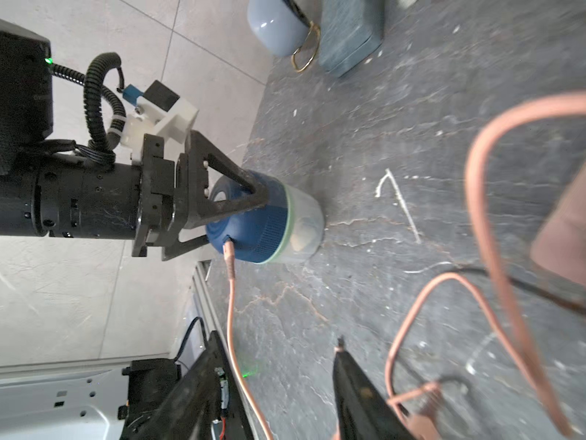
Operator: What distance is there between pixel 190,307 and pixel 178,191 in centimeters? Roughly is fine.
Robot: 54
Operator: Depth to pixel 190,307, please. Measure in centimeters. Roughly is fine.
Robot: 61
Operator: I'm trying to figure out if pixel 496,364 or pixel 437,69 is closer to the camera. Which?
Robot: pixel 496,364
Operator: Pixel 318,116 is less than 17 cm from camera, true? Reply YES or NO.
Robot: NO
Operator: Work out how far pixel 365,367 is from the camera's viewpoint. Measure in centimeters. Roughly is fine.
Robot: 21
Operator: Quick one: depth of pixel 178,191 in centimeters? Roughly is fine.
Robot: 16
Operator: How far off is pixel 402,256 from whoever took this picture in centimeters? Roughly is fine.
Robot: 20
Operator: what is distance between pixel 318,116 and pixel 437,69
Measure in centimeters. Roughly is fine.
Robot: 15
